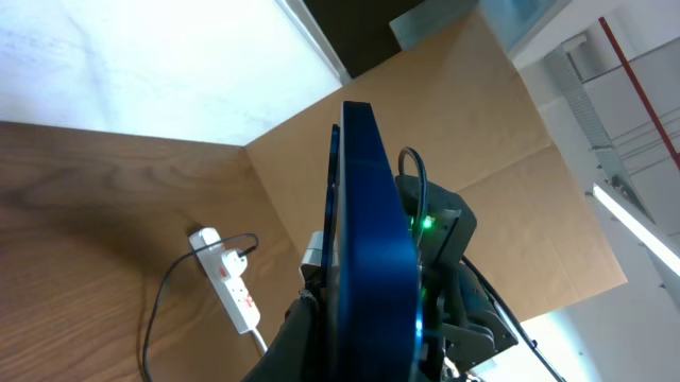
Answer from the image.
(1) Which object lies further away from the lens, the surface at [173, 120] or the surface at [570, 225]? Answer in JSON.
Solution: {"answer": "surface at [570, 225]"}
(2) Which object lies further away from the lens, the surface at [597, 202] or the surface at [151, 239]? Answer in JSON.
Solution: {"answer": "surface at [597, 202]"}
(3) Check: the surface at [572, 83] nearer than 6 m to camera? Answer in JSON.
Solution: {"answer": true}
(4) I'm checking: the surface at [635, 245] further than 2 m from the camera? Answer in JSON.
Solution: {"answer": true}
(5) Where along the depth axis is the surface at [550, 101], counting from the camera in meters? Answer in JSON.
Solution: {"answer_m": 3.19}
